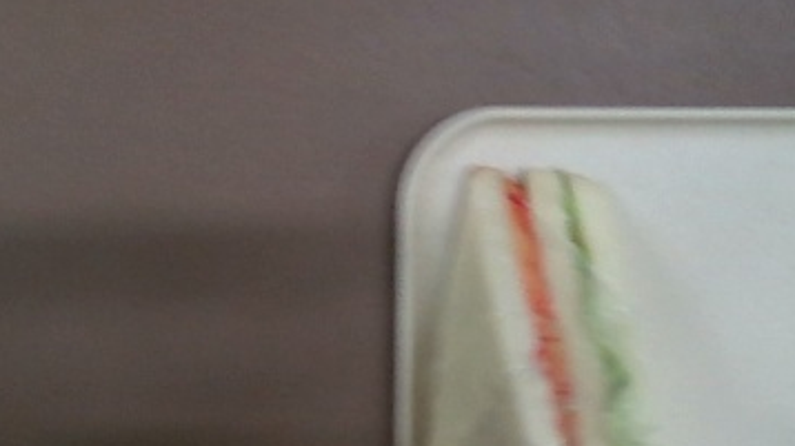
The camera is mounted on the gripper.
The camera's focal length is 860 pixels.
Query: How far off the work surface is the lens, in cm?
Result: It's 32.4 cm up.
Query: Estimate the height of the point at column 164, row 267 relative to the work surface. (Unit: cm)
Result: It's 0.0 cm up.
